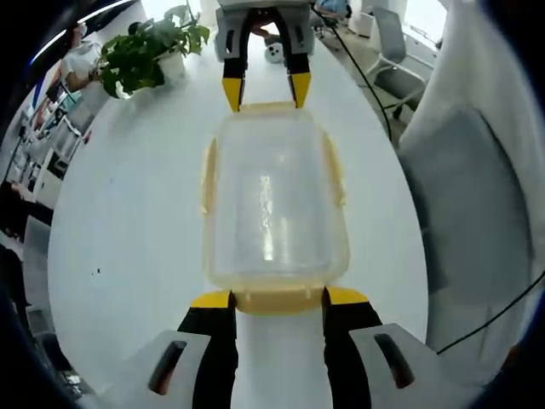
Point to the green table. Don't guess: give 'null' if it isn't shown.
null
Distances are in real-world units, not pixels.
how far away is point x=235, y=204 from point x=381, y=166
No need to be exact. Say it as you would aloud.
Nine inches
